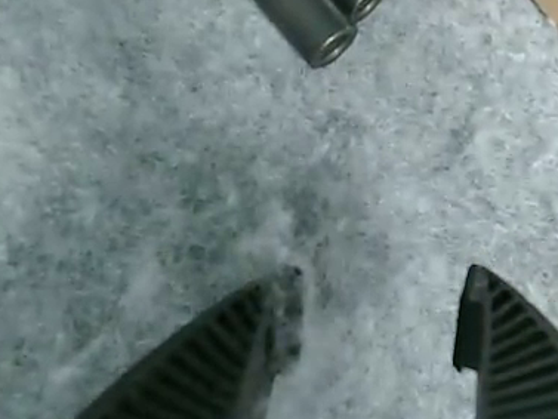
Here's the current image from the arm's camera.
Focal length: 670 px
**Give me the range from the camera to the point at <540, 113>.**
20.6 cm.

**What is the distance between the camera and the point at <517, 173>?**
The depth is 19.6 cm.

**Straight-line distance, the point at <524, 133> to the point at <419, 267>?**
Approximately 5.9 cm.

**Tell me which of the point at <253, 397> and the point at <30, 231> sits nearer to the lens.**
The closer one is the point at <253, 397>.

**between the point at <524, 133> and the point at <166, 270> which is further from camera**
That would be the point at <524, 133>.

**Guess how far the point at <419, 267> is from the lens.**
The depth is 18.0 cm.

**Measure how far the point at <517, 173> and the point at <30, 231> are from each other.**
Straight line: 13.5 cm.

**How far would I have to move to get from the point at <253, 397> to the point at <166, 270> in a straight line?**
About 7.3 cm.

